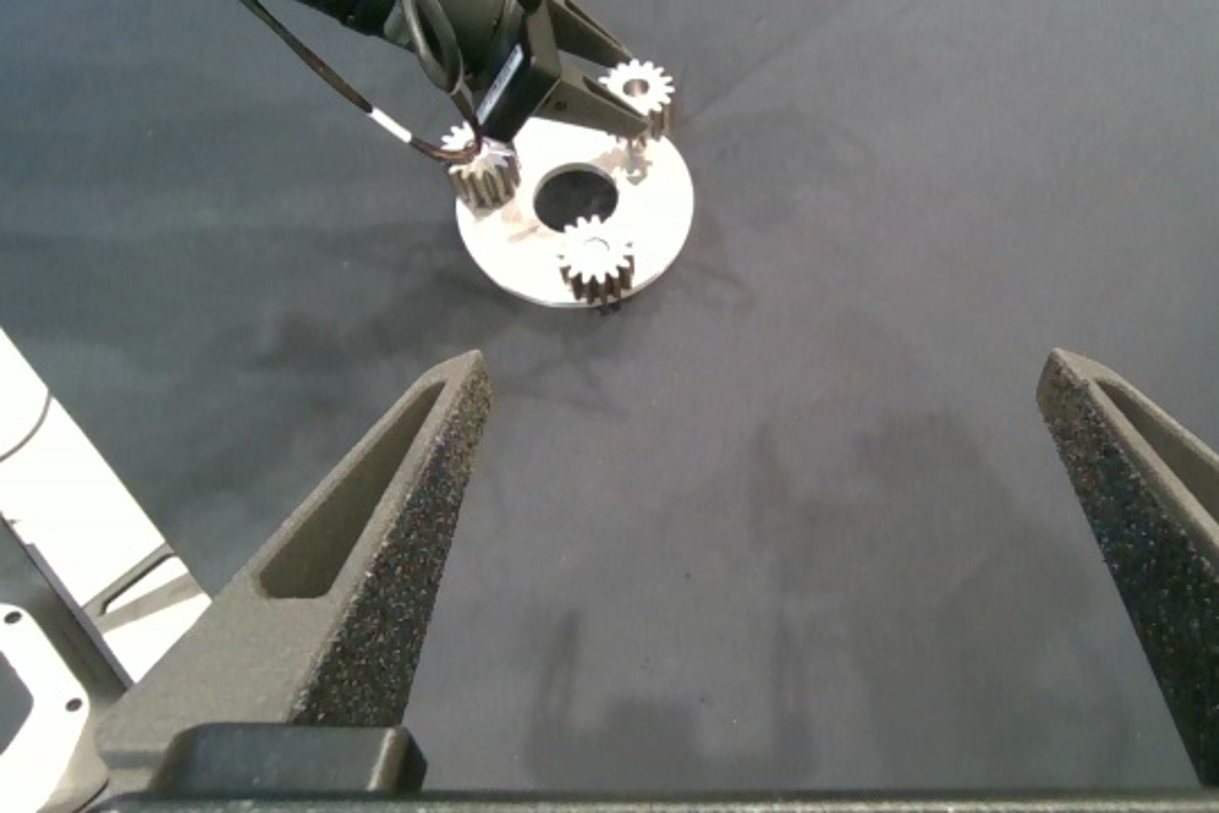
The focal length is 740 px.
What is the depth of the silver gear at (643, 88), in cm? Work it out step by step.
Real size ≈ 3.8 cm
Edge pixels: (623, 64), (669, 119)
Size in the image = √((669 - 623)² + (119 - 64)²) = 72 px
Depth = focal length · real size / size in the image = 740 · 3.8 / 72 = 39.1 cm
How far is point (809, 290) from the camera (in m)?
0.423
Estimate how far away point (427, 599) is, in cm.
9.7
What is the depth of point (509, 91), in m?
0.330
